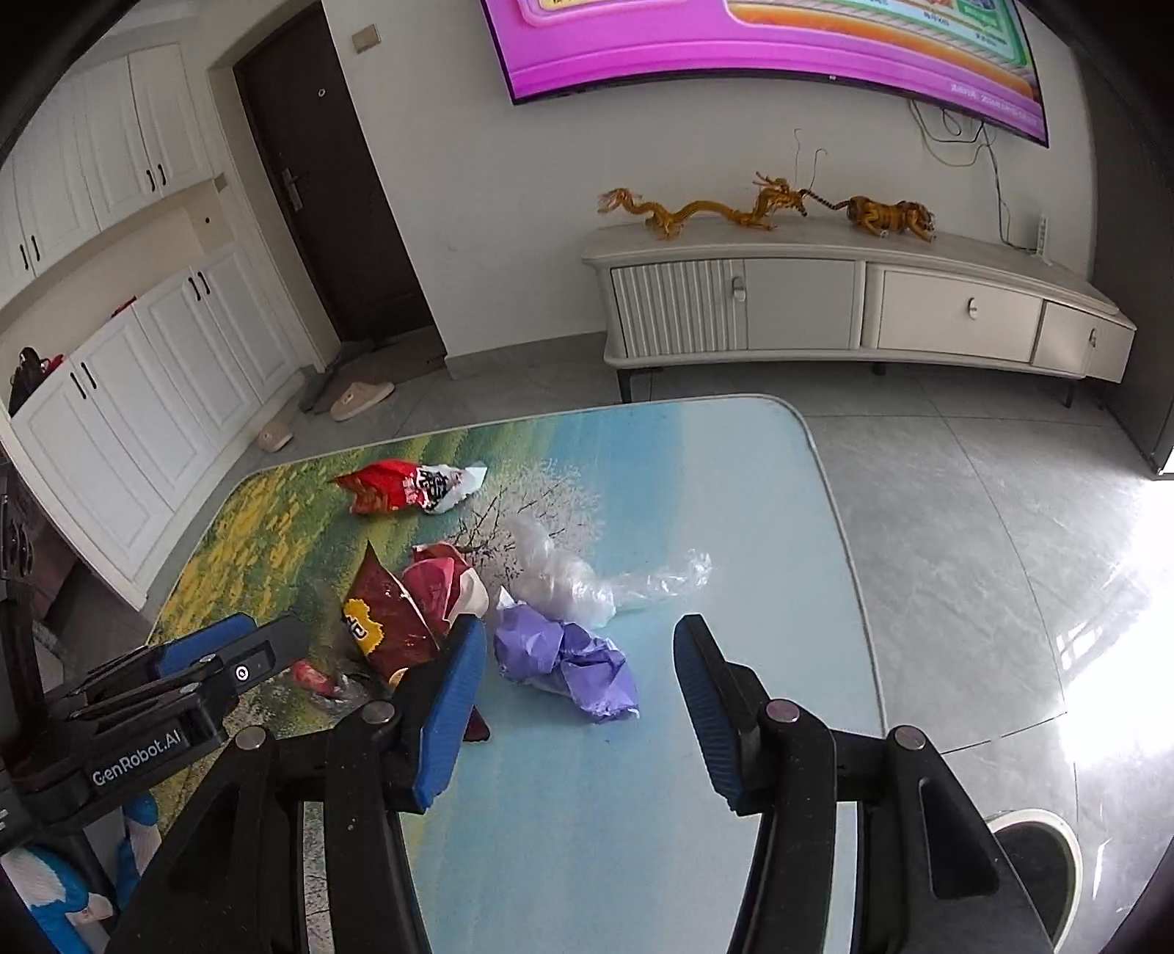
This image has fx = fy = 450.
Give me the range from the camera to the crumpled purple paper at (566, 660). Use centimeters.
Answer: Depth: 17.5 cm.
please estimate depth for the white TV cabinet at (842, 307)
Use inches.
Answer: 32.4 in or so.
